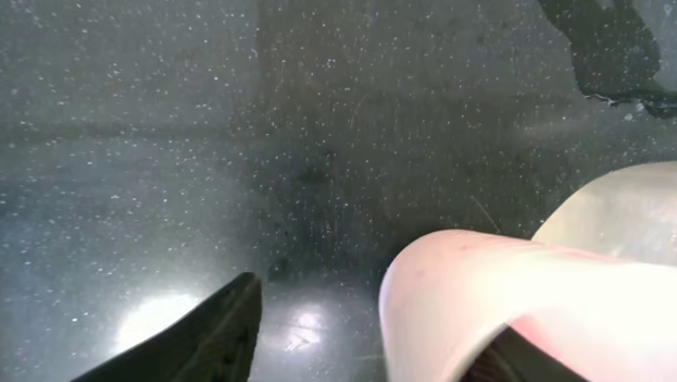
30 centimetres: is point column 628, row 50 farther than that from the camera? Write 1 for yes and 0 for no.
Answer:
0
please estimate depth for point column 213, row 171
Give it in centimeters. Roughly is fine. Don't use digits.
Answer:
thirteen centimetres
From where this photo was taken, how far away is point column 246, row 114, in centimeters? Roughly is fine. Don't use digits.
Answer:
fourteen centimetres
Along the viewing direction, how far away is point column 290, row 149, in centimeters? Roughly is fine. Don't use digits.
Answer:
fourteen centimetres
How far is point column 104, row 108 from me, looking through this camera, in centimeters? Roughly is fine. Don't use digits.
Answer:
thirteen centimetres
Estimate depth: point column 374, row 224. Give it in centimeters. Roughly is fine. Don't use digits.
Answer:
fifteen centimetres
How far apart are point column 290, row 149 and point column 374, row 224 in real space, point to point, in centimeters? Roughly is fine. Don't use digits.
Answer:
five centimetres
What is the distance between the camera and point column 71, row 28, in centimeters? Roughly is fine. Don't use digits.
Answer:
twelve centimetres
